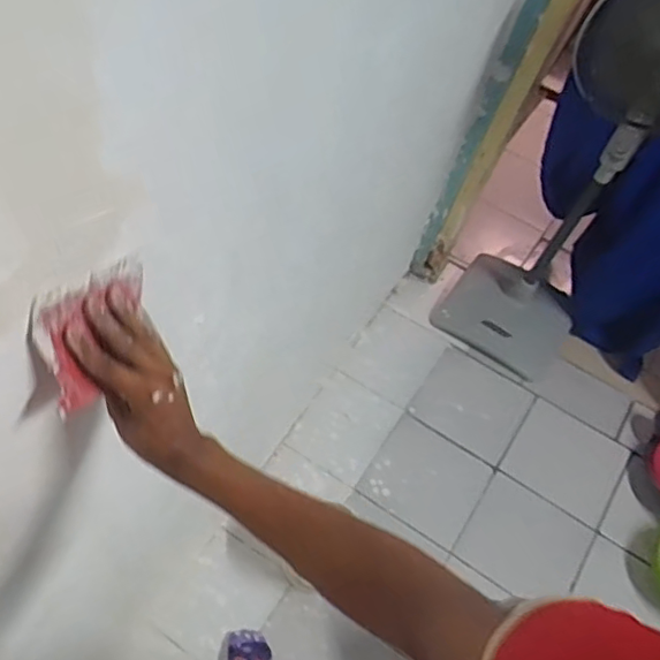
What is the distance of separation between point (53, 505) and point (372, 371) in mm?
1438

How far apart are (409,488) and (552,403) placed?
0.551 m

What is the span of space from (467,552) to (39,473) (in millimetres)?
1380

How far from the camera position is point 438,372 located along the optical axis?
6.590ft

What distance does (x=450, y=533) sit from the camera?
1738 mm

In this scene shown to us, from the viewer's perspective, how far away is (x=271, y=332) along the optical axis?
200.6 centimetres

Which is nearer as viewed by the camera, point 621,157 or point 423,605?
point 423,605

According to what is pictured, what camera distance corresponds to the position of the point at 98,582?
136.4 cm

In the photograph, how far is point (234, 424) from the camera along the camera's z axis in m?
1.846

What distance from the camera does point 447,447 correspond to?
1896 mm

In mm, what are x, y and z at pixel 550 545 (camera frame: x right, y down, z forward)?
(572, 584, 1788)

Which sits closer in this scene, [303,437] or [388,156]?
[303,437]

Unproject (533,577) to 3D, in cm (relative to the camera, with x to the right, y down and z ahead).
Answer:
(51.1, 64.5, 170.8)

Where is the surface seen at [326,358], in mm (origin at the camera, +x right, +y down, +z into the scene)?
(-22, 97, 1998)

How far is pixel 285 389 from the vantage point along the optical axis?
189.6 centimetres

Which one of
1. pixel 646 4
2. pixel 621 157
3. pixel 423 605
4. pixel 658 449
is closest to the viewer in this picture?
pixel 423 605

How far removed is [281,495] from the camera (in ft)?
1.784

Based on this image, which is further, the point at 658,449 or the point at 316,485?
the point at 658,449

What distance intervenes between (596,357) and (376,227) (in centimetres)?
75.7

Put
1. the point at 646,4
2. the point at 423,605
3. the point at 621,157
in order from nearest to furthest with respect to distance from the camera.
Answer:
1. the point at 423,605
2. the point at 646,4
3. the point at 621,157

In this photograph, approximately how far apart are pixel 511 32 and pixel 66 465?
1.407 metres

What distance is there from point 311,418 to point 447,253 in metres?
0.687

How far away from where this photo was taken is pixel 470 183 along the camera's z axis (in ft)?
6.309
